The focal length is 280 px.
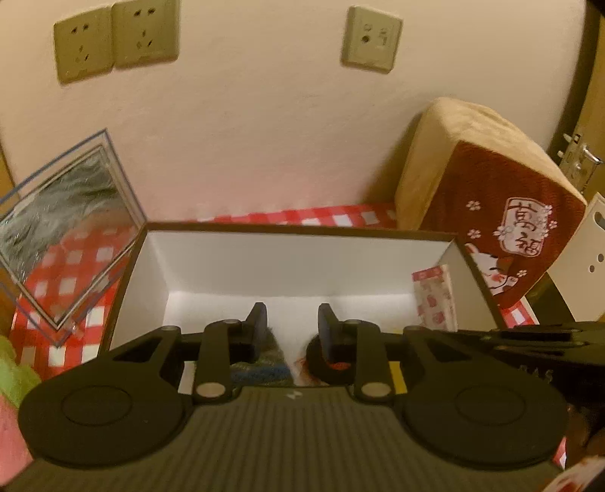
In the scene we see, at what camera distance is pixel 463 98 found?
0.408 m

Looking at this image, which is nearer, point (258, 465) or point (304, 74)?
point (258, 465)

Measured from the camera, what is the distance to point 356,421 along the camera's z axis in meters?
0.050

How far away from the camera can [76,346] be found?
25.1 centimetres

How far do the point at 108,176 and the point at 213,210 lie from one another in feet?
0.615

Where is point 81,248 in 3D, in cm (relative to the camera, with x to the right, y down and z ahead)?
(-25.9, 0.8, 27.4)

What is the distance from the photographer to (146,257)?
0.829 feet

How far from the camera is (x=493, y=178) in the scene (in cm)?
24.6

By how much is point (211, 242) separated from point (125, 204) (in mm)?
163

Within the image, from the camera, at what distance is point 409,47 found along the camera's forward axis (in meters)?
0.328

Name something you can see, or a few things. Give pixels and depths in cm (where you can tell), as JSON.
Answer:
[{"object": "black scrunchie", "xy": [325, 363]}, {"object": "white-lined box", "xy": [303, 261], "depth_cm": 30.4}, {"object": "clear framed panel", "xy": [64, 235]}]

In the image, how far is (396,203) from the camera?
478 millimetres

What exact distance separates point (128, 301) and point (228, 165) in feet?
0.843

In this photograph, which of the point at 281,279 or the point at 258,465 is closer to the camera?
the point at 258,465

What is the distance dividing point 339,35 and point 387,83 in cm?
11.0

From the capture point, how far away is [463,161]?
249 millimetres

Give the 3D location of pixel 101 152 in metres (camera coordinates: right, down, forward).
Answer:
(-0.242, -0.112, 0.282)

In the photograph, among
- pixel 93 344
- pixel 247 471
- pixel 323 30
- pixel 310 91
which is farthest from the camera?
pixel 310 91
